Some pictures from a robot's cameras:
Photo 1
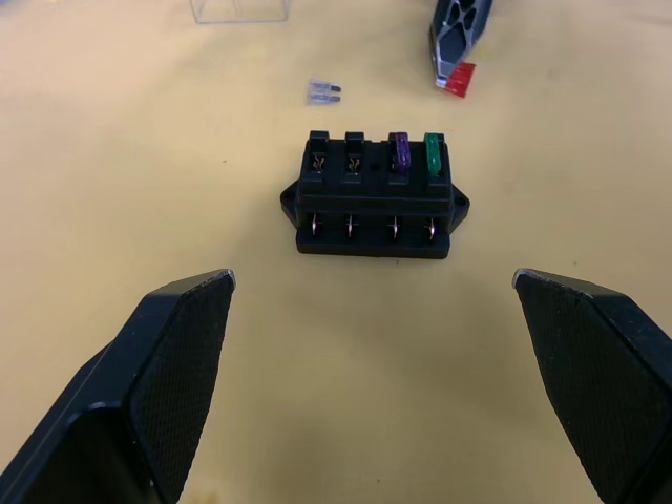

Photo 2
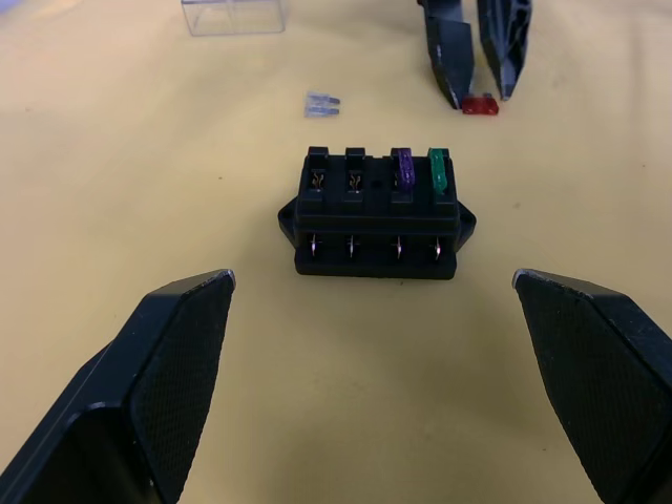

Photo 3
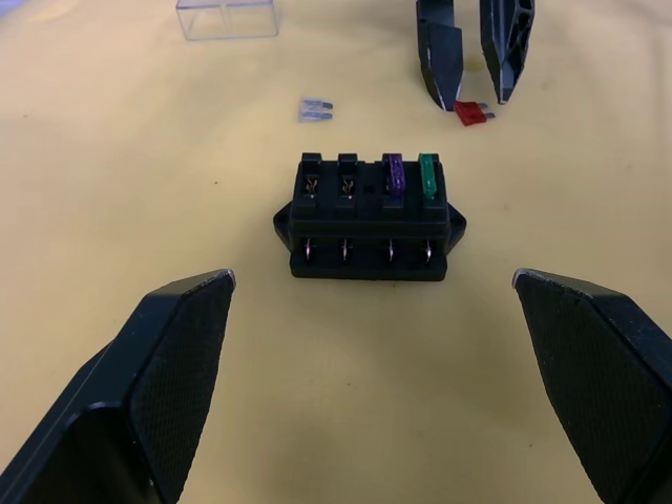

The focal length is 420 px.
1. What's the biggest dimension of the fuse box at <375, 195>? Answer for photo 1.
8.2 cm
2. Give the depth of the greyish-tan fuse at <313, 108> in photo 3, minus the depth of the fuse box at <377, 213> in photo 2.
8.5 cm
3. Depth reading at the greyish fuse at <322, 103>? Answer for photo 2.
23.7 cm
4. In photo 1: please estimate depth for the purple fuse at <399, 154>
16.1 cm
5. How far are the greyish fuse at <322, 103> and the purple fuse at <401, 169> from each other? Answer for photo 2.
10.1 cm
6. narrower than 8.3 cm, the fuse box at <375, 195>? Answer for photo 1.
Yep
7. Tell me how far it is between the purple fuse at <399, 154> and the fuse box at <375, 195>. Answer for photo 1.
1.8 cm
